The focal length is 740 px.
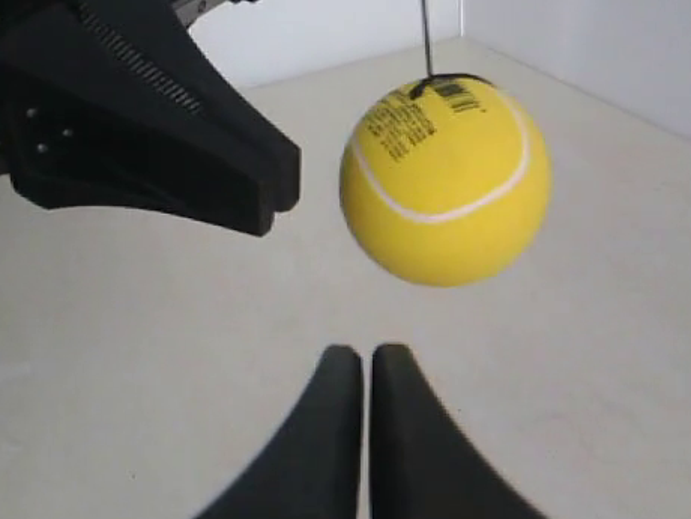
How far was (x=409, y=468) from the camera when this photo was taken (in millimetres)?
82

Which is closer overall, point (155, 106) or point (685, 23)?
point (155, 106)

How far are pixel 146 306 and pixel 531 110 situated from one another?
0.461 meters

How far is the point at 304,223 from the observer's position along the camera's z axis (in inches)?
24.91

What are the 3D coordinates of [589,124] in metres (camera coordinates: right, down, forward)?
(0.252, -0.139, 0.748)

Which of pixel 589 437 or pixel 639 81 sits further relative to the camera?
pixel 639 81

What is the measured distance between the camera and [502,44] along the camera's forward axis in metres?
0.922

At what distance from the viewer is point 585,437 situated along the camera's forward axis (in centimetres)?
41.4

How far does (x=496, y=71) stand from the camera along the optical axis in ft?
2.935

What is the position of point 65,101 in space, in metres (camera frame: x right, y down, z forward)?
(-0.067, -0.038, 0.178)

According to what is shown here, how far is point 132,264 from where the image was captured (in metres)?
0.607

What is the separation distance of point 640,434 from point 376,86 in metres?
0.580

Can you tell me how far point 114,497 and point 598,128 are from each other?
55.9 centimetres

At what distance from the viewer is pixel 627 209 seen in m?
0.602

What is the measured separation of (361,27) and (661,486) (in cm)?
70.1

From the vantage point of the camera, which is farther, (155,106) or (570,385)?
(570,385)

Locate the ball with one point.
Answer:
(445, 184)

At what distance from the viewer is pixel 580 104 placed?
2.588 feet
